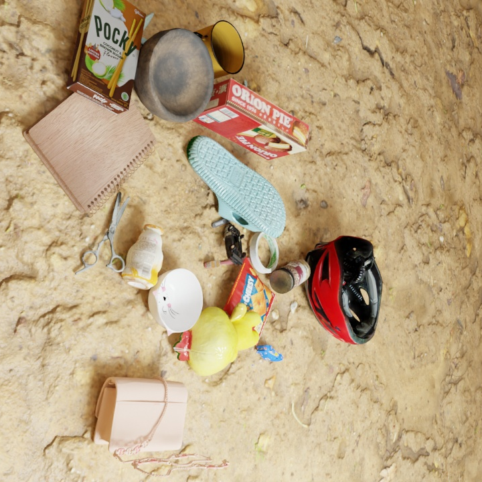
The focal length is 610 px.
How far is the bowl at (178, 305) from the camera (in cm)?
111.0
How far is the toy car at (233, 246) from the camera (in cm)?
125.3
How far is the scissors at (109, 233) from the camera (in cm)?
102.4
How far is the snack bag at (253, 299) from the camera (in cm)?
129.3
